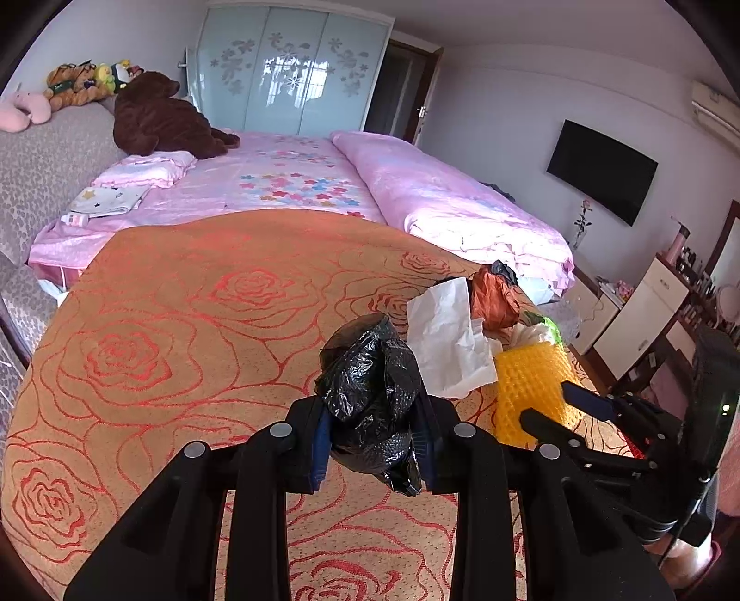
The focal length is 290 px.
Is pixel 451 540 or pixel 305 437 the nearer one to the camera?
pixel 305 437

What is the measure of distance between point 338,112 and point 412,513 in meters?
3.750

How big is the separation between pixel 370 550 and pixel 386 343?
0.122 m

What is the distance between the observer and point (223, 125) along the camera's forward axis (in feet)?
8.414

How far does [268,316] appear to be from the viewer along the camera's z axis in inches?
9.13

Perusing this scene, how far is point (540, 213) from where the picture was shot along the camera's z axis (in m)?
2.043

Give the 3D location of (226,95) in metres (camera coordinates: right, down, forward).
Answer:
(-1.677, -2.490, 2.310)

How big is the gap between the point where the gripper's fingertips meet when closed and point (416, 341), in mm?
95

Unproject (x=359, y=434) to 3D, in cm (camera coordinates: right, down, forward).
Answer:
(-0.4, 4.3, 9.1)

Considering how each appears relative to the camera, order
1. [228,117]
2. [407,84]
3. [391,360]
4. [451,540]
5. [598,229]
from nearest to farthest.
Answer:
1. [391,360]
2. [451,540]
3. [598,229]
4. [228,117]
5. [407,84]

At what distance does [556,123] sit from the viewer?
1.662m

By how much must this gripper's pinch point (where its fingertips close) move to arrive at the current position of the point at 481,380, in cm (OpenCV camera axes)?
(7.9, 1.6, 5.6)

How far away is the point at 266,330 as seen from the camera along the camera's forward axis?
8.65 inches

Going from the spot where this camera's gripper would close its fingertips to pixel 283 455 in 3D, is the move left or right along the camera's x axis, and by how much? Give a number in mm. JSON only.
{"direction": "left", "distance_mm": 24}

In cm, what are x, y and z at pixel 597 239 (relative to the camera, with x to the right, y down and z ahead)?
(164.4, -49.6, 153.1)

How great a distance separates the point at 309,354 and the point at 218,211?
0.637 metres

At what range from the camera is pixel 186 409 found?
0.486 ft

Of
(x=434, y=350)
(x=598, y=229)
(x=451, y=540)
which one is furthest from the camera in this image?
(x=598, y=229)

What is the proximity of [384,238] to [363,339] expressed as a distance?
35.4cm

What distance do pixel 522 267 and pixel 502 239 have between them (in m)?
0.160

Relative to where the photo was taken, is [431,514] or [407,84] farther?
[407,84]

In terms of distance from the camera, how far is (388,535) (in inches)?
4.94

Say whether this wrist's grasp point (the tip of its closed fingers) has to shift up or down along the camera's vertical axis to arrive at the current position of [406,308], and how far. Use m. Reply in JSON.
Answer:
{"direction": "up", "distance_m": 0.035}

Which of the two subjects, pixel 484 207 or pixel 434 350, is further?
pixel 484 207

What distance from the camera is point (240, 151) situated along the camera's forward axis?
4.069 ft

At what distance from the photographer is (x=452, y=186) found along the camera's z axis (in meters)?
0.939

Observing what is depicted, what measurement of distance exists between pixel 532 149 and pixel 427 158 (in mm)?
1368
